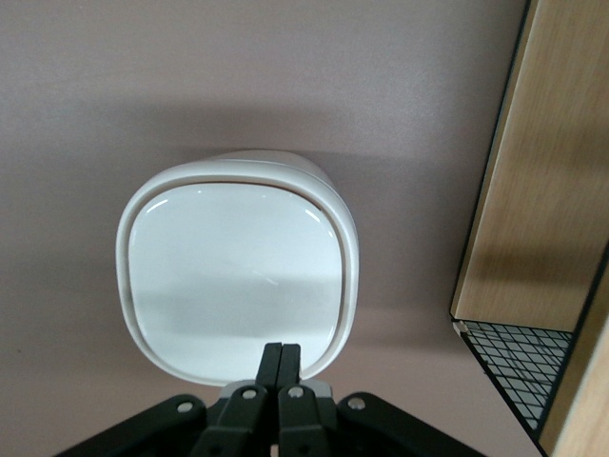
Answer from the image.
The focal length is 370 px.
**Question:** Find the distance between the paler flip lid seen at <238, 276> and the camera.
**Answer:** It's about 7.7 in away.

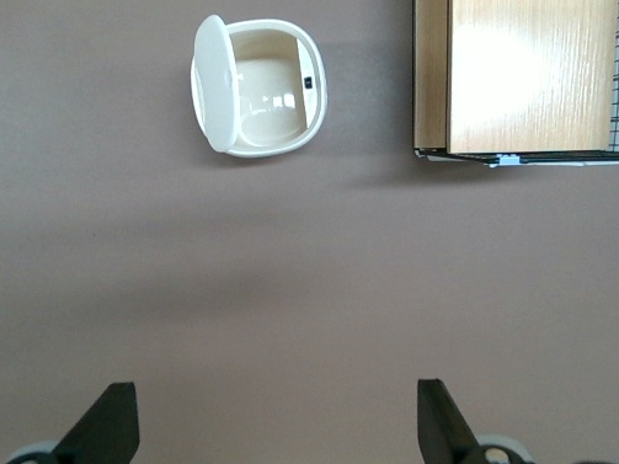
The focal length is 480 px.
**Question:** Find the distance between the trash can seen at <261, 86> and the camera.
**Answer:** It's about 23.0 in away.

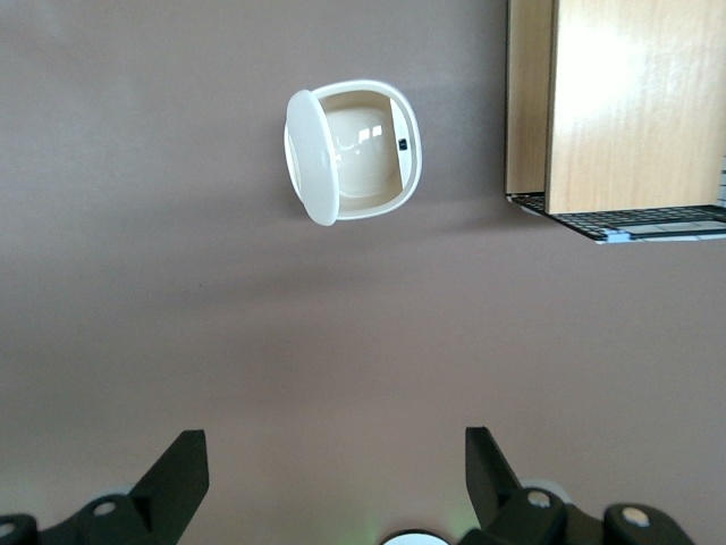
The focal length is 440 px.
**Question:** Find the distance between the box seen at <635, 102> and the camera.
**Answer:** It's about 14.9 in away.

